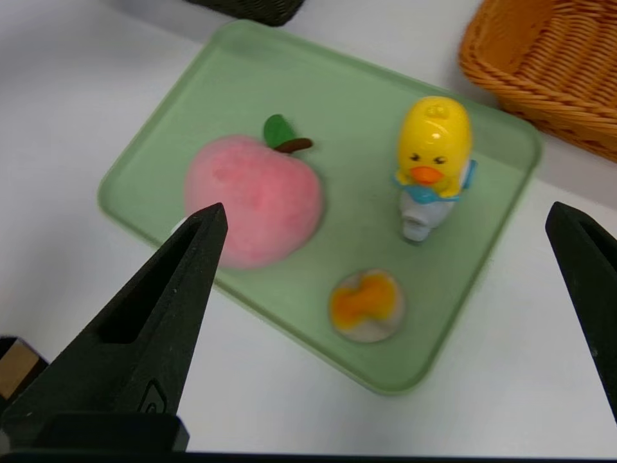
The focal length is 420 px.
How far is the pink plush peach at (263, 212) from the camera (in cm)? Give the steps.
Actual size: about 11.0 cm
Opposite edges: (215, 141), (290, 253)
Size in the image = sqrt((290 - 215)^2 + (253 - 141)^2) = 135 px
Distance = focal length * actual size / size in the image = 420 * 11.0 / 135 = 34.2 cm
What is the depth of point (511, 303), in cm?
34.0
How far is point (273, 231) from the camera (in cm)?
32.6
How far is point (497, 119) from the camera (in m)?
0.390
